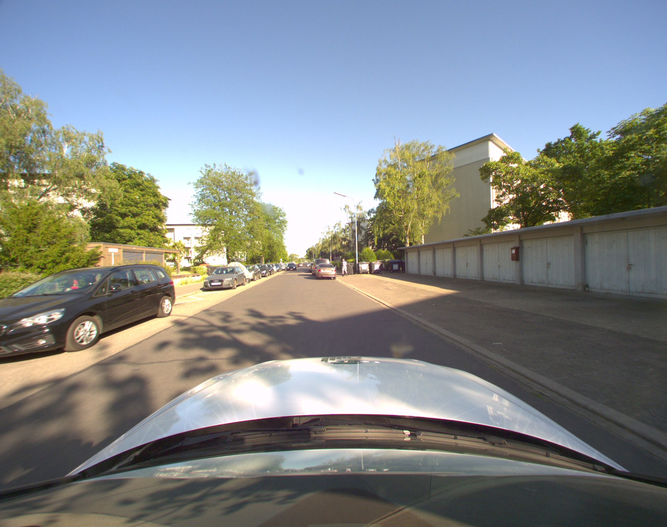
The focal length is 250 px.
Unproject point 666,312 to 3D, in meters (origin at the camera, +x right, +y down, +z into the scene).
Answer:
(8.26, 1.26, 6.28)

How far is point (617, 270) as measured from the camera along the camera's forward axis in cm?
889

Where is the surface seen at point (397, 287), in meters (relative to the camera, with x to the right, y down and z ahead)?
(3.34, 1.40, 13.93)

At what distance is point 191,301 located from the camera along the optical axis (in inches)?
432

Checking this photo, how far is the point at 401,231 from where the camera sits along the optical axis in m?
33.8

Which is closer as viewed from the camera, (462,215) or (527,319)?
(527,319)

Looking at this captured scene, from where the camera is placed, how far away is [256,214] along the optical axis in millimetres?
42514

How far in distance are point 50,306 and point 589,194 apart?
28168mm

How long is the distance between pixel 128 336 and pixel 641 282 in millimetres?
15136

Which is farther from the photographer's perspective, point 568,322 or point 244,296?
point 244,296

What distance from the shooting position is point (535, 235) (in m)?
11.9

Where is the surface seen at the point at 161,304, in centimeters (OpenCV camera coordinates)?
(-515, 122, 729)

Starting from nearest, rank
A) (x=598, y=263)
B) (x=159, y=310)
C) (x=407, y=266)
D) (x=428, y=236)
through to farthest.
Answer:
1. (x=159, y=310)
2. (x=598, y=263)
3. (x=407, y=266)
4. (x=428, y=236)

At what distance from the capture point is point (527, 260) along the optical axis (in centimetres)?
1251

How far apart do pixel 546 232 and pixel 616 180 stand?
28.6ft

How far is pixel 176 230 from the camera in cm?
6977

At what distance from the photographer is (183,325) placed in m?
6.48

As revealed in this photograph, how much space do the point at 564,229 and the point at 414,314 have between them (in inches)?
334

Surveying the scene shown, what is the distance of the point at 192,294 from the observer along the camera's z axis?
13748mm

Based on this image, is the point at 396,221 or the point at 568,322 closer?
the point at 568,322

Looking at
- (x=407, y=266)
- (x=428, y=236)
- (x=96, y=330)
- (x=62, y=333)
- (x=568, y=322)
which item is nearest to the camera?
(x=62, y=333)

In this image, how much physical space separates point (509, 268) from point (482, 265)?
6.46ft

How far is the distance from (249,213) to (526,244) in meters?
40.3
